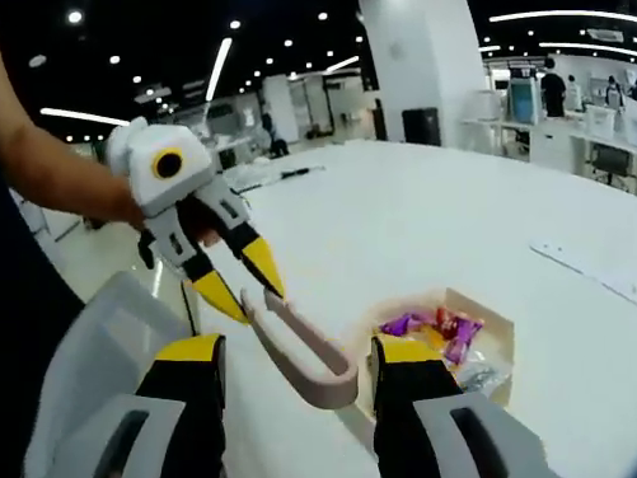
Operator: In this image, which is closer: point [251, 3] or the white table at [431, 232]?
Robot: the white table at [431, 232]
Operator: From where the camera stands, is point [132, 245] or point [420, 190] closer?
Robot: point [420, 190]
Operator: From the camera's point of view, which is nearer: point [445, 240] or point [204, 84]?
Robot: point [445, 240]
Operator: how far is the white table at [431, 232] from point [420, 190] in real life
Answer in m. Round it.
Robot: approx. 0.3 metres
